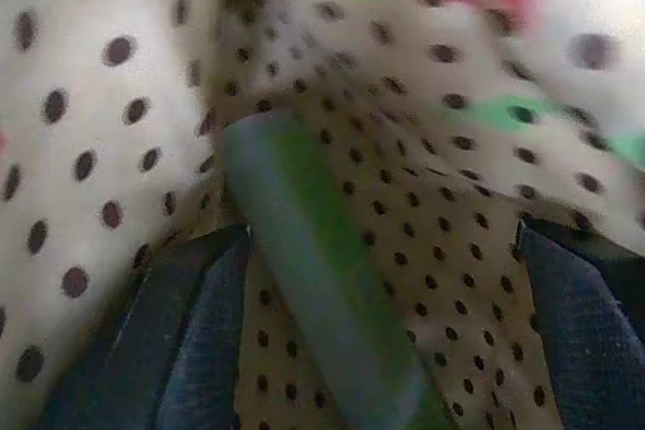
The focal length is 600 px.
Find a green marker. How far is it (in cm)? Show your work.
Position in the image: (340, 313)
Endpoints: (313, 359), (399, 317)
Size in pixels = sqrt((399 - 313)**2 + (359 - 317)**2) = 96 px
Real size ~ 1.9 cm
Depth = focal length * real size / size in pixels = 600 * 1.9 / 96 = 11.9 cm
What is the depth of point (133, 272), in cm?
8.0
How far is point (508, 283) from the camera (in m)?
0.117
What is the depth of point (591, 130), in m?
0.073
